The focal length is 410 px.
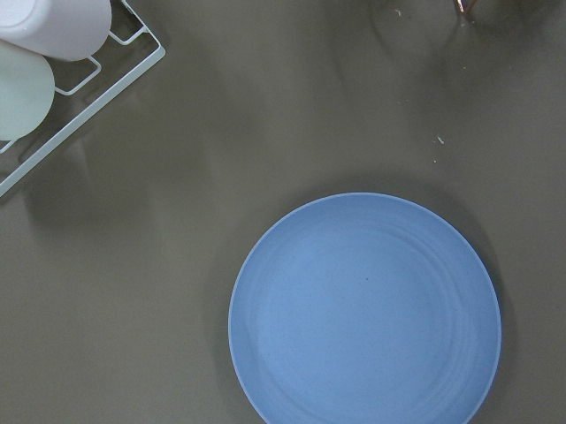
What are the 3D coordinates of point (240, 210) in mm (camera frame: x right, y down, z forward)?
(-41, -4, 385)

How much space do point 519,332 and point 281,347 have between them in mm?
209

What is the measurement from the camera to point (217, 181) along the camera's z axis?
0.389m

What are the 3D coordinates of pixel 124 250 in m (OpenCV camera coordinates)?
(-0.150, 0.034, 0.389)

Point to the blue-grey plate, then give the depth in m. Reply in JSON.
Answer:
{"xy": [364, 309], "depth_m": 0.367}

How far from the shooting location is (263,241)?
355 mm

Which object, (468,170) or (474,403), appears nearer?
(474,403)

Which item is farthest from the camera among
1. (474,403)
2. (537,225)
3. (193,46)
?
(193,46)

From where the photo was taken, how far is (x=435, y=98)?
382mm

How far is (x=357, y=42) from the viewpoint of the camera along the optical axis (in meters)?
0.391

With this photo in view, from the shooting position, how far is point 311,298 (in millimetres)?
371

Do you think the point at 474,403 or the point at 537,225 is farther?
the point at 537,225

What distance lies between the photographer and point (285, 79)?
393mm

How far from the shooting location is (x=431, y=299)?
14.29 inches

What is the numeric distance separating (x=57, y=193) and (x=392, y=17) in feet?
1.194

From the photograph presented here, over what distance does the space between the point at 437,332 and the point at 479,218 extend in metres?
0.109

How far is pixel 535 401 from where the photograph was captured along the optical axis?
354mm

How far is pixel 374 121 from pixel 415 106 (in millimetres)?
40
